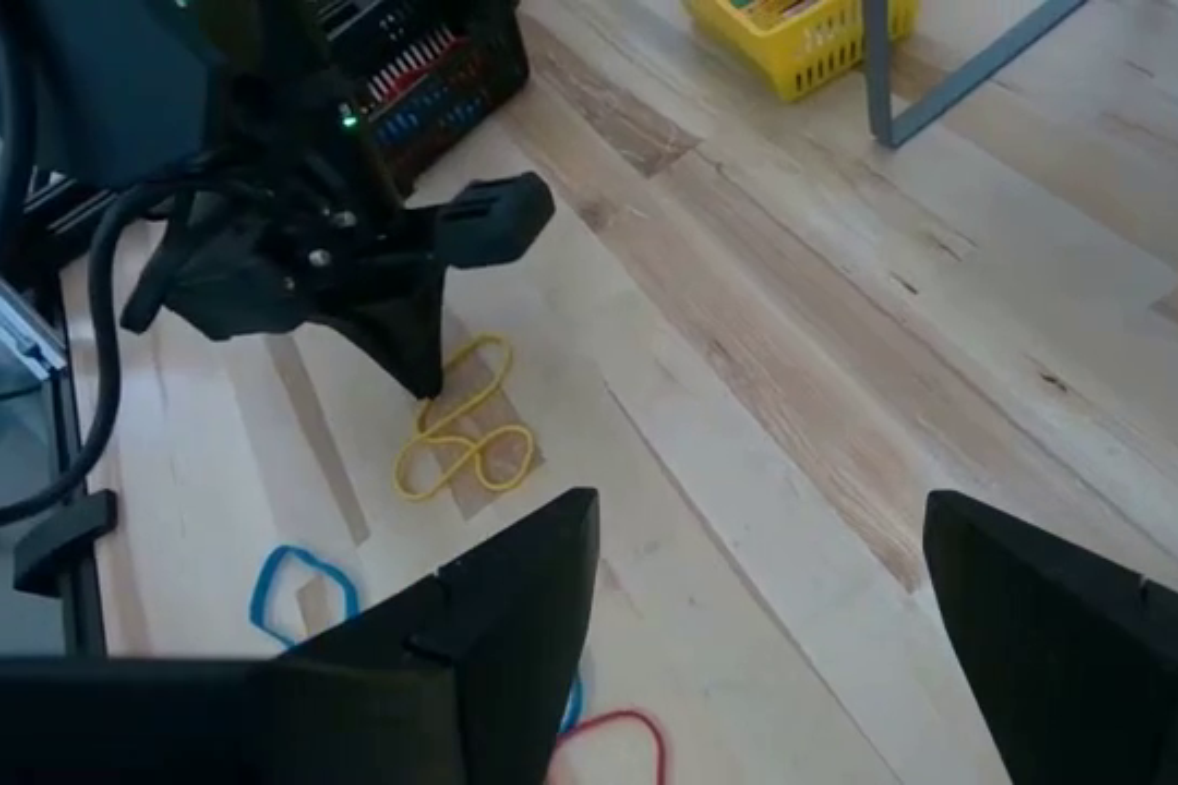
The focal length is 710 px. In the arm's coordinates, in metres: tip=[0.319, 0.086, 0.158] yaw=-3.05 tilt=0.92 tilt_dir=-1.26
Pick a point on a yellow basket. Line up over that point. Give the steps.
Yellow basket: at (799, 35)
Where the gripper would land: (863, 681)
Gap right in the image ≈ 0.008 m (as if seen from straight overhead; perspective puts the point's pixel left of the landing spot)
Gap up in the image ≈ 0.303 m
Image right, in the arm's axes = (cos(yaw), sin(yaw)) = (cos(-3.05), sin(-3.05)) = (-0.996, -0.091)
Image up, in the arm's axes = (-sin(yaw), cos(yaw)) = (0.091, -0.996)
Move = gap right * image right + gap up * image up = 0.008 * (-0.996, -0.091) + 0.303 * (0.091, -0.996) = (0.020, -0.303) m
Target = tip + move = (0.319, 0.086) + (0.020, -0.303) = (0.339, -0.217) m
Distance to move = sqrt(0.020^2 + (-0.303)^2) = 0.304 m
Lined up to begin with (within 0.02 m)? 0.304 >= 0.02, so no
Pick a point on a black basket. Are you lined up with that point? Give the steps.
Black basket: at (441, 94)
Where the gripper would land: (863, 681)
Gap right in the image ≈ -0.212 m
Gap up in the image ≈ 0.340 m
Image right, in the arm's axes = (cos(yaw), sin(yaw)) = (cos(-3.05), sin(-3.05)) = (-0.996, -0.091)
Image up, in the arm's axes = (-sin(yaw), cos(yaw)) = (0.091, -0.996)
Move = gap right * image right + gap up * image up = -0.212 * (-0.996, -0.091) + 0.340 * (0.091, -0.996) = (0.242, -0.319) m
Target = tip + move = (0.319, 0.086) + (0.242, -0.319) = (0.561, -0.233) m
Distance to move = sqrt(0.242^2 + (-0.319)^2) = 0.400 m
Lined up (within 0.02 m)? 0.400 >= 0.02, so no
